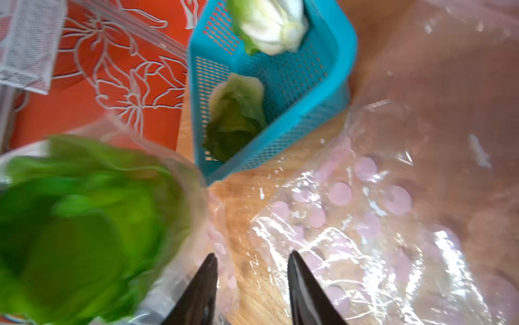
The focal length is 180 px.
- Can you confirm whether the gripper is to the right of the blue basket seen at [303, 78]?
a: No
b: Yes
- a
- Is the cabbage seen at [269, 23] to the left of the parallel jaws?
a: No
b: Yes
- a
- To place the cabbage seen at [269, 23] at the blue basket seen at [303, 78], would a person move it down or up in the picture?
a: down
b: up
- a
